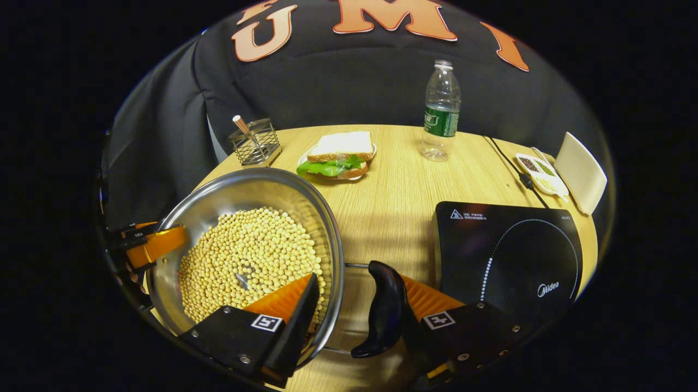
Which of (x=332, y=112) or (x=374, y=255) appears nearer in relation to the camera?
(x=374, y=255)

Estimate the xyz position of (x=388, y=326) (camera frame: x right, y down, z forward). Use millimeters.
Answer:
(22, 87, 77)

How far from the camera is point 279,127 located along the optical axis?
0.609m

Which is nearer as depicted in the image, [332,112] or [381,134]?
[381,134]

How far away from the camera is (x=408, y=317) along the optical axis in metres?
0.074

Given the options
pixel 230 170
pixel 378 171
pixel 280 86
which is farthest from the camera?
pixel 280 86

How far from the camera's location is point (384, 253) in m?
0.192

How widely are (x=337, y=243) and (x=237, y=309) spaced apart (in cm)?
8.2

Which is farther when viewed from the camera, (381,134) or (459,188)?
(381,134)

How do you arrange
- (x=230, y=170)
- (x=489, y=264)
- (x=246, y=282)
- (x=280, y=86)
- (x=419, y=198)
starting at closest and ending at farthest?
(x=489, y=264)
(x=246, y=282)
(x=419, y=198)
(x=230, y=170)
(x=280, y=86)

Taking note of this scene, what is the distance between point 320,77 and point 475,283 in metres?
0.637

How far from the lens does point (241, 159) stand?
336 mm

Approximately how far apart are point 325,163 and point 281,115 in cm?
46.8

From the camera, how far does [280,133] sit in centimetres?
54.5

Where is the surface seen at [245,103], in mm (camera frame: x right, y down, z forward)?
(-433, -450, 513)

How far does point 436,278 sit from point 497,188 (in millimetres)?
254

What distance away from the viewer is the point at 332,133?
473mm

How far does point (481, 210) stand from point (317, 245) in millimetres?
183

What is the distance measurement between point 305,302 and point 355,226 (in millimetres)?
143

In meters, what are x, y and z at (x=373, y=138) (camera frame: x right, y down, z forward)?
(0.056, -0.180, 0.421)

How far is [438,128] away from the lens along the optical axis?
263mm

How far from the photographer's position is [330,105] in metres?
0.506

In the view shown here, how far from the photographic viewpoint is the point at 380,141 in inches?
15.84
